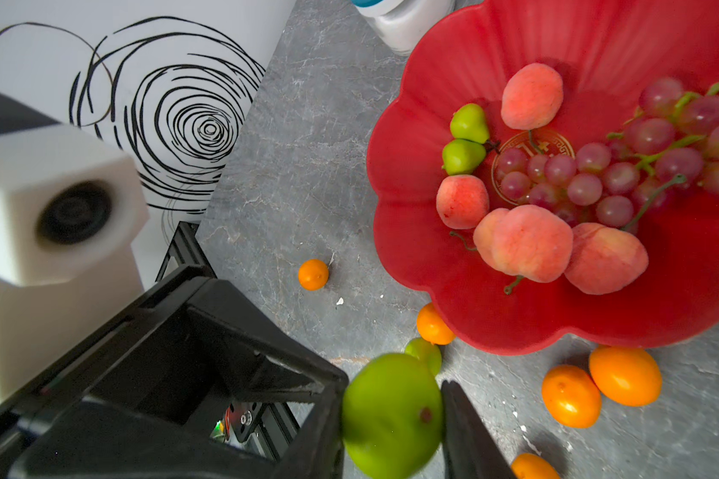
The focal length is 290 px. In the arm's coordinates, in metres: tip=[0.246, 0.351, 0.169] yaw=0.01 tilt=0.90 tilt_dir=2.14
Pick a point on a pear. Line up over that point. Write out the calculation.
Pear: pixel (390, 436)
Where the gripper would land: (387, 396)
Error right in the image ≈ 0.012 m
Error up in the image ≈ -0.004 m
Image right, in the arm's axes = (cos(yaw), sin(yaw)) = (cos(0.01), sin(0.01)) = (1.000, 0.010)
Image up, in the arm's axes = (-sin(yaw), cos(yaw)) = (-0.010, 1.000)
Move = error right · image right + error up · image up = 0.012 · (1.000, 0.010) + (-0.004) · (-0.010, 1.000) = (0.012, -0.004) m
New position = tip + move = (0.246, 0.351) + (0.012, -0.004) = (0.258, 0.347) m
Distance to move = √(0.012² + (-0.004)²) = 0.013 m
Lined up before moving (within 0.02 m)? 0.013 < 0.02, so yes
